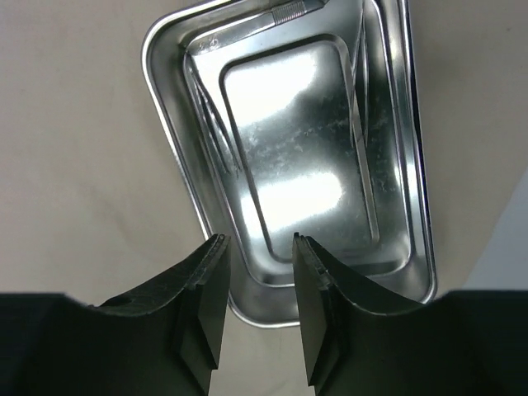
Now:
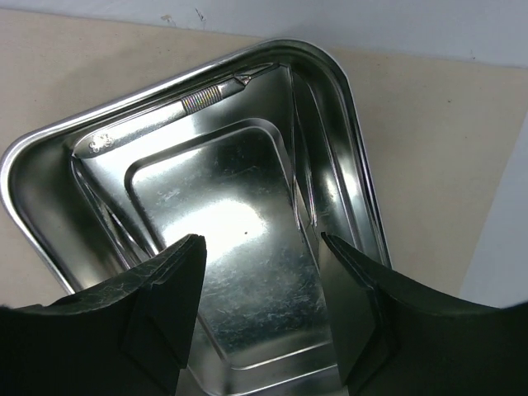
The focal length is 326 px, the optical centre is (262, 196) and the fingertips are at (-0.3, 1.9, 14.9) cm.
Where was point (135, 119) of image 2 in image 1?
[236, 25]
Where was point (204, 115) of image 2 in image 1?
[288, 26]
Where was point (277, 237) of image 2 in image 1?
[330, 142]
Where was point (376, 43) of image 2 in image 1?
out of view
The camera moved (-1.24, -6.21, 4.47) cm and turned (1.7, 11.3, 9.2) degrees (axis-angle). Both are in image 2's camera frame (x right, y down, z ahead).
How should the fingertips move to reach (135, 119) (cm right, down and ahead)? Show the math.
Same point in image 1: (236, 25)
Lens distortion: small
Corrected for the turn = (236, 25) rotated by (-1.7, -11.3, -9.2) degrees = (143, 42)
Shift in y = 42 − 119 = -77 px
Pixels from centre = 42 − 196 = -154 px
Depth = (focal length × move down − pixels from centre × move ahead) ÷ shift = (326 × (-6.21) − (-154) × 4.47) ÷ (-77) = (-2024.46 − (-688.38)) ÷ (-77) = -1336.08 ÷ (-77) = 17.4 cm
Right of the camera = (x − centre x) × depth ÷ focal length = (135 − 262) × 17.4 ÷ 326 = -6.8 cm
Down from the camera = (y − centre y) × depth ÷ focal length = (119 − 196) × 17.4 ÷ 326 = -4.1 cm
Offset = (right, down, depth) − fingertips = (-6.8, -4.1, 17.4) − (-0.3, 1.9, 14.9) = (-6.5, -6.0, 2.5) cm
If I closed now, would that point be between the fingertips? no
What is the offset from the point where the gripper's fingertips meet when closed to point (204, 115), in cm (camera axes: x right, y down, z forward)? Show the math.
Same point in image 1: (288, 26)
Lens distortion: small
Corrected for the turn = (288, 26) rotated by (-1.7, -11.3, -9.2) degrees = (197, 39)
Shift in y = 39 − 115 = -76 px
Pixels from centre = 39 − 196 = -157 px
Depth = (focal length × move down − pixels from centre × move ahead) ÷ shift = (326 × (-6.21) − (-157) × 4.47) ÷ (-76) = (-2024.46 − (-701.79)) ÷ (-76) = -1322.67 ÷ (-76) = 17.4 cm
Right of the camera = (x − centre x) × depth ÷ focal length = (204 − 262) × 17.4 ÷ 326 = -3.1 cm
Down from the camera = (y − centre y) × depth ÷ focal length = (115 − 196) × 17.4 ÷ 326 = -4.3 cm
Offset = (right, down, depth) − fingertips = (-3.1, -4.3, 17.4) − (-0.3, 1.9, 14.9) = (-2.8, -6.2, 2.5) cm
If I closed now, would that point be between the fingertips? no
